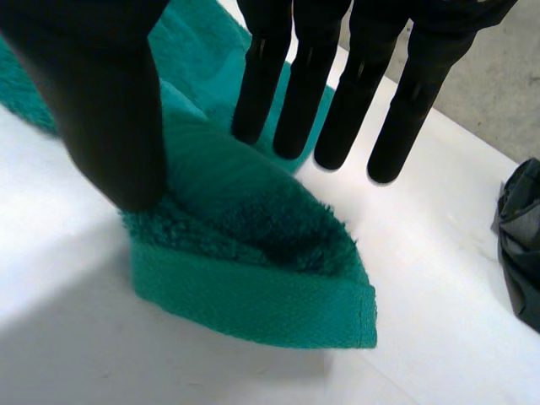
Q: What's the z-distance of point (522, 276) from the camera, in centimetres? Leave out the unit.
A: 24.4
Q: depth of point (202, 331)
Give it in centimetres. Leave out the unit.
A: 13.5
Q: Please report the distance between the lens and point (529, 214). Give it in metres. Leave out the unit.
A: 0.264
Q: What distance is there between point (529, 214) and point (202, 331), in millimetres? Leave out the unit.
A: 273
